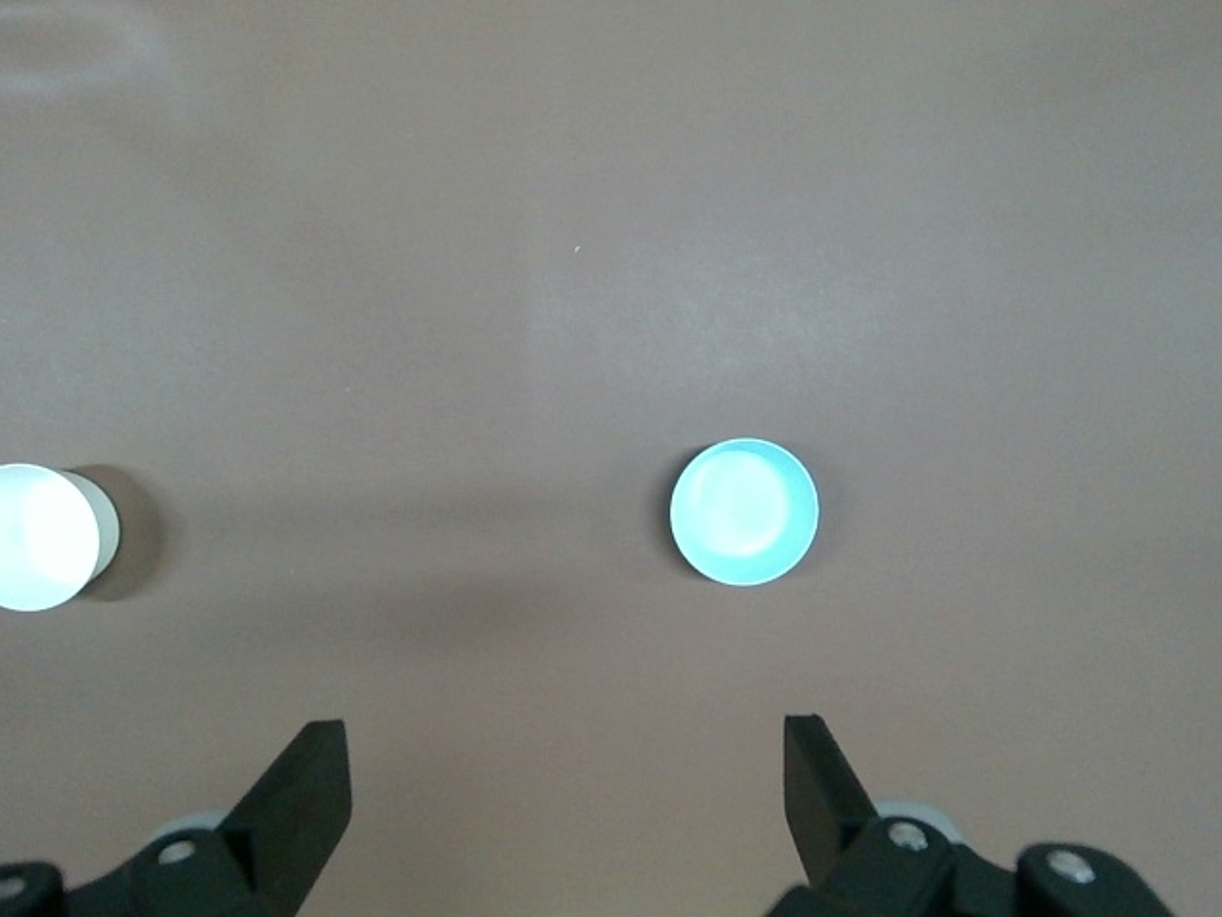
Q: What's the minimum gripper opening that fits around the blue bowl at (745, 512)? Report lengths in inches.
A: 4.9
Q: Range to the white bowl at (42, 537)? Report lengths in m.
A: 0.603
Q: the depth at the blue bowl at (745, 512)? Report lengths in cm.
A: 63.7
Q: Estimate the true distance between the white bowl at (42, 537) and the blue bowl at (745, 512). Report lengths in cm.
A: 58.5
